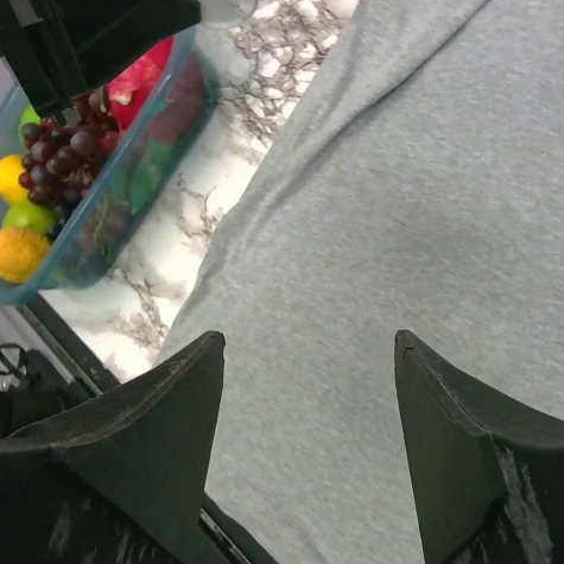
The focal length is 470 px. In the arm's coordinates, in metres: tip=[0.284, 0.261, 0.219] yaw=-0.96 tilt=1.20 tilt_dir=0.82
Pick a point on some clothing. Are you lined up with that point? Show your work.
Clothing: pixel (477, 183)
Going straight down, the gripper lands at: (456, 378)
Error right in the image ~ 0.030 m
Error up in the image ~ 0.138 m
Image right, in the arm's axes = (cos(yaw), sin(yaw)) = (cos(-0.96), sin(-0.96)) = (0.574, -0.819)
Image up, in the arm's axes = (-sin(yaw), cos(yaw)) = (0.819, 0.574)
Move = error right * image right + error up * image up = 0.030 * (0.574, -0.819) + 0.138 * (0.819, 0.574) = (0.130, 0.055) m
New position = tip + move = (0.284, 0.261) + (0.130, 0.055) = (0.414, 0.316) m
Length of the move = sqrt(0.130**2 + 0.055**2) = 0.141 m
Lined up (within 0.02 m)? 0.141 >= 0.02, so no
